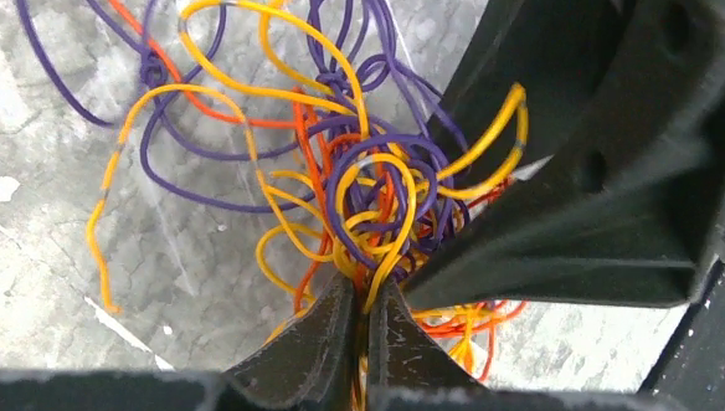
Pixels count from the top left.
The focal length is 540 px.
Query: Along the viewing direction, how far away is point (19,83) in cm?
Result: 15.6 cm
Query: Give me the depth of point (229,101). In cm, please.
Result: 17.9 cm
Query: What depth does the camera see point (567,366) at in cm?
Result: 24.2 cm
Query: Checking: how far is point (258,206) from point (567,366) in cm?
Result: 16.2 cm
Query: Roughly how much farther back than point (258,206) is point (441,26) in cm?
Result: 3.2 cm
